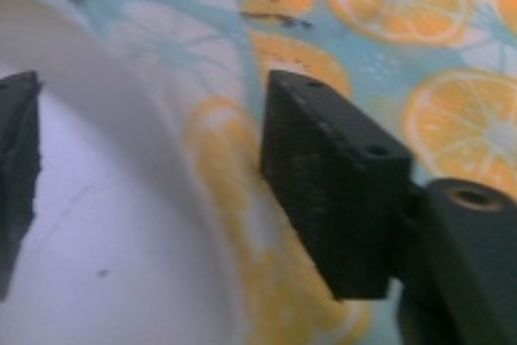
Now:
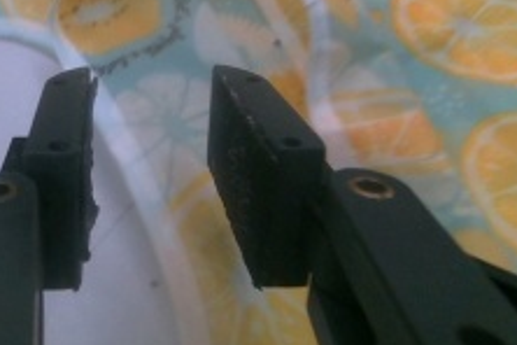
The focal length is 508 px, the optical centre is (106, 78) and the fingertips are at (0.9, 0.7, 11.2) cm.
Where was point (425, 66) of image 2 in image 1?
[361, 37]
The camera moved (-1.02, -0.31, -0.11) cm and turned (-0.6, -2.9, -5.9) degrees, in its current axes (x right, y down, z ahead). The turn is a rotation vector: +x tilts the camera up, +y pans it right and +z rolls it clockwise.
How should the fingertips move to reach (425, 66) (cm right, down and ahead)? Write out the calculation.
In image 1: (361, 37)
Lens distortion: small
With the camera's turn undone = (361, 37) rotated by (0.6, 2.9, 5.9) degrees = (397, 59)
Parallax in x = 397 − 425 = -28 px
Pixels from centre = 397 − 106 = 291 px
Depth = (focal length × move right − pixels from centre × move ahead) ÷ parallax = (508 × (-1.02) − 291 × (-0.11)) ÷ (-28) = (-518.16 − (-32.01)) ÷ (-28) = -486.15 ÷ (-28) = 17.4 cm
Right of the camera = (x − centre x) × depth ÷ focal length = (425 − 106) × 17.4 ÷ 508 = 10.9 cm
Down from the camera = (y − centre y) × depth ÷ focal length = (66 − 78) × 17.4 ÷ 508 = -0.4 cm
From the fingertips = (right, down, depth) − fingertips = (10.9, -0.4, 17.4) − (0.9, 0.7, 11.2) = (10.0, -1.1, 6.2) cm
Between the fingers? no
